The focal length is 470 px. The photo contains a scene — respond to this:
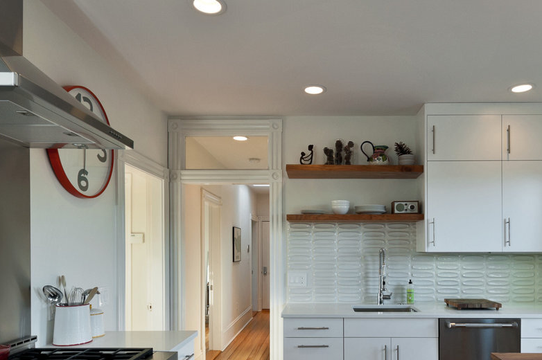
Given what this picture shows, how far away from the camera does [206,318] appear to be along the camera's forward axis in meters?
5.58

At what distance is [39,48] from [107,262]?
1156 mm

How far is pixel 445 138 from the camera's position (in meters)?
3.58

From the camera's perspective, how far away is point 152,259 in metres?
3.95

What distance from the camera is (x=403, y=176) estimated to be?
12.7 feet

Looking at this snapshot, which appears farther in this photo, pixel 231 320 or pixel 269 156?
pixel 231 320

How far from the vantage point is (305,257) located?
397cm

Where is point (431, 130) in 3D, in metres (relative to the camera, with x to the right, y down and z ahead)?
(1.27, -0.38, 3.62)

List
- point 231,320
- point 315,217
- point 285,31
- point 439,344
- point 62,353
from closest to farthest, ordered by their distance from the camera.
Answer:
point 62,353
point 285,31
point 439,344
point 315,217
point 231,320

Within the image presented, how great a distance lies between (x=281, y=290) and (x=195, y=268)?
1.54m

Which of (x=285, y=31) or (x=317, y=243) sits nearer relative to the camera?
(x=285, y=31)

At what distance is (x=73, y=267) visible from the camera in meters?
2.44

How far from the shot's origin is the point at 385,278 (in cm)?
383

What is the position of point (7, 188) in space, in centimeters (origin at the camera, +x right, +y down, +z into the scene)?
(-103, 5, 201)

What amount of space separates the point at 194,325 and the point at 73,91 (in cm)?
322

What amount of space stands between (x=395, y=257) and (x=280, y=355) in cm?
131

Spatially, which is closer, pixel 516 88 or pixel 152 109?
pixel 516 88

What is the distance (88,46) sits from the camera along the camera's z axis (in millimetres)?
2800

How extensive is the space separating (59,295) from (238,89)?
1862 mm

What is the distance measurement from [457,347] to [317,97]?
2.12 meters

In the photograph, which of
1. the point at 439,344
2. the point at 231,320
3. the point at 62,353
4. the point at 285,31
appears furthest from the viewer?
the point at 231,320

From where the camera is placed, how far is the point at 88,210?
104 inches

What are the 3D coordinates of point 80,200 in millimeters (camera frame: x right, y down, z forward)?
(-976, 124, 2566)
